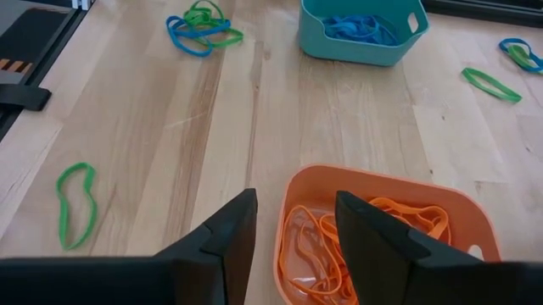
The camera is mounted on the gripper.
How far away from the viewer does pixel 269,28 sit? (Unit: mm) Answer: 378
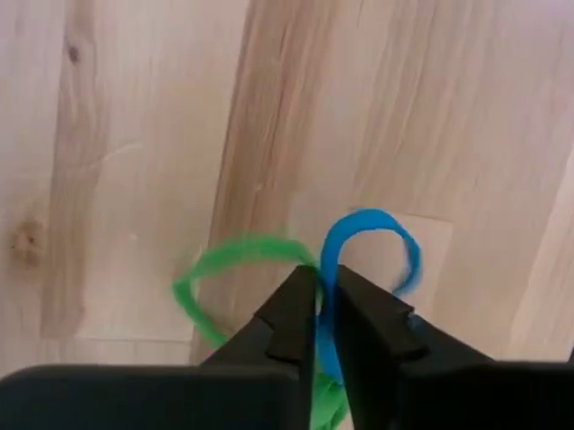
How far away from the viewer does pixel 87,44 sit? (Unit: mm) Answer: 103
